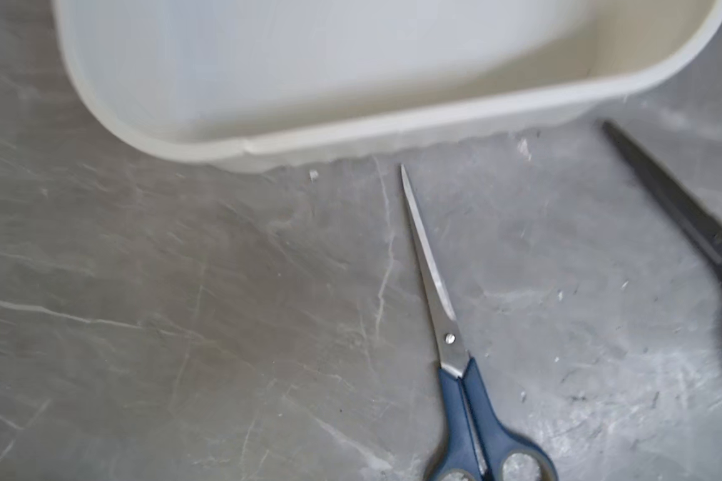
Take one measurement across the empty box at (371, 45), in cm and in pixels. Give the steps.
Actual span ~ 23.7 cm
Endpoints: (59, 45), (705, 45)
Span in pixels = 705 - 59 = 646 px
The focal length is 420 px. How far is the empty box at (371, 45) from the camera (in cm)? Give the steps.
Distance = focal length * actual span / span in pixels = 420 * 23.7 / 646 = 15.4 cm
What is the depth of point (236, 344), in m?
0.213
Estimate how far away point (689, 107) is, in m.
0.207
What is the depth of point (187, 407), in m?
0.213
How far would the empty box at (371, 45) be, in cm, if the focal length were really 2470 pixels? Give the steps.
Distance = focal length * actual span / span in pixels = 2470 * 23.7 / 646 = 90.6 cm
